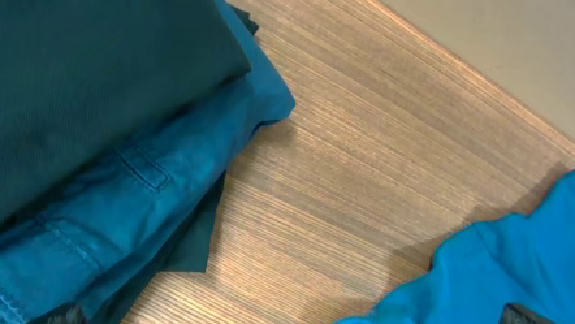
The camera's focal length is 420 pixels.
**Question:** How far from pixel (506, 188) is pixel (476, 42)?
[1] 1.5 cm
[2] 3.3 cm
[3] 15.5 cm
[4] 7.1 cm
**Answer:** 3

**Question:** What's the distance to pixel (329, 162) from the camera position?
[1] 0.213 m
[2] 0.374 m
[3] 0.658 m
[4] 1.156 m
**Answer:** 2

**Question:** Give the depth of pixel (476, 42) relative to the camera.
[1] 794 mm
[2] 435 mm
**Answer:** 2

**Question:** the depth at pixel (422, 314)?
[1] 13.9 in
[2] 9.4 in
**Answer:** 1

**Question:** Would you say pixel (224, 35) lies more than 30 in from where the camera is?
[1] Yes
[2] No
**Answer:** 2

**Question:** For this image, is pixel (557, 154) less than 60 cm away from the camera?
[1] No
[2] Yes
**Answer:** 2

